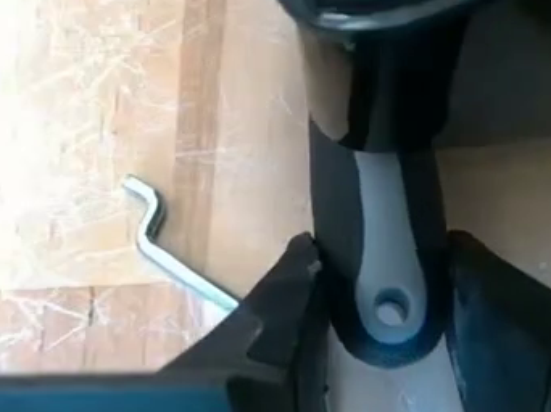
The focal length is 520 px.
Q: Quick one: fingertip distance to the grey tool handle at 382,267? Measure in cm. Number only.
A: 2.0
